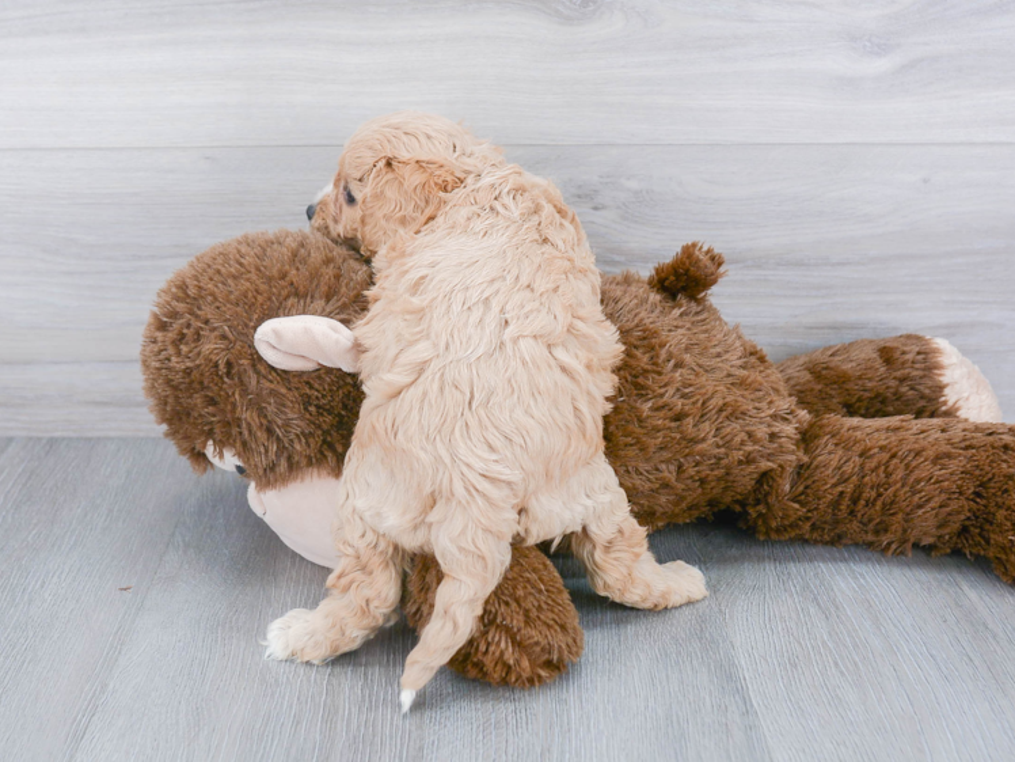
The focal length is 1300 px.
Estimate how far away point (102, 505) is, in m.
0.828
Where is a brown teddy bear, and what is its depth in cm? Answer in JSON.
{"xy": [658, 435], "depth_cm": 71.6}
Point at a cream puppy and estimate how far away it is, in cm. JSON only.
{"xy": [468, 394], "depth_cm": 61.7}
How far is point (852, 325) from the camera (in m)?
0.879
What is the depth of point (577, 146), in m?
0.826
